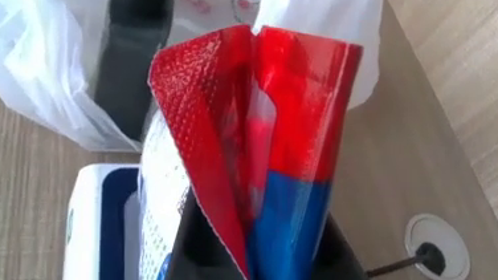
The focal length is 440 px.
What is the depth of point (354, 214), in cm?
33.3
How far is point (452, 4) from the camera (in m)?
0.429
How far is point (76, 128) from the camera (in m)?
0.277
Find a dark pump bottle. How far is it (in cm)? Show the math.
Pixel: (139, 21)
Edge pixels: (107, 22), (167, 35)
Size in pixels = √((167 - 107)² + (35 - 22)²) = 61 px
Real size ≈ 3.2 cm
Depth = focal length × real size / size in pixels = 440 × 3.2 / 61 = 23.1 cm
